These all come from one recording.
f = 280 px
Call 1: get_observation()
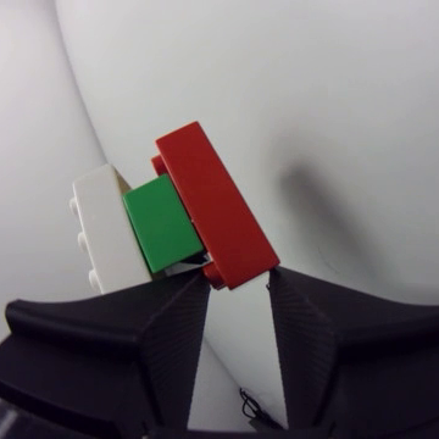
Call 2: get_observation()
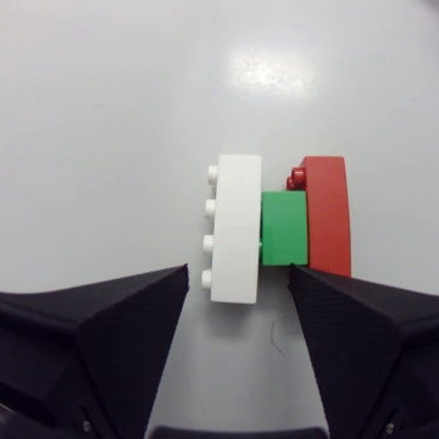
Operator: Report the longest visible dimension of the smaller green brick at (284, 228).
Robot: Approximately 3.1 centimetres.
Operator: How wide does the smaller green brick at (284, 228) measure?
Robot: Something like 1.9 centimetres.
